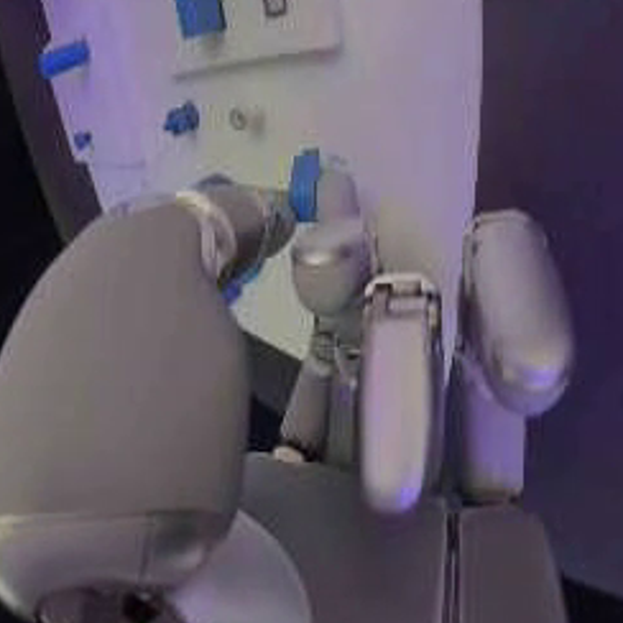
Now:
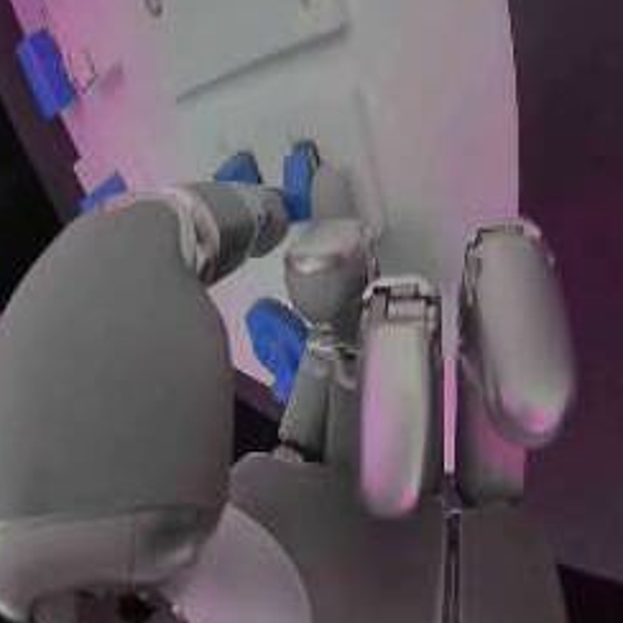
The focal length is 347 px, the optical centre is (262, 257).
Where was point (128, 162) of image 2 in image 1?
[96, 26]
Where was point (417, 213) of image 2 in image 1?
[373, 26]
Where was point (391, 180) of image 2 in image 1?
out of view
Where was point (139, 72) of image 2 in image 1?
out of view
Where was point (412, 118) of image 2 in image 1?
out of view
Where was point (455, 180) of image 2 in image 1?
out of view
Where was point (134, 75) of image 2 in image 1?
out of view
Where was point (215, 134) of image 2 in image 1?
out of view
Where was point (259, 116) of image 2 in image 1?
out of view
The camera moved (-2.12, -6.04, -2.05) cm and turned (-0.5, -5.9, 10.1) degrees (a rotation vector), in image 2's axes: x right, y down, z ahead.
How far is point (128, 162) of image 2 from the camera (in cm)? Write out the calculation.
In image 1: (96, 26)
Lens distortion: too large to triangulate
Estimated depth: about 25.8 cm
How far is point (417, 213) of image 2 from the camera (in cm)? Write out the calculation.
In image 1: (373, 26)
Lens distortion: too large to triangulate
Estimated depth: about 12.6 cm
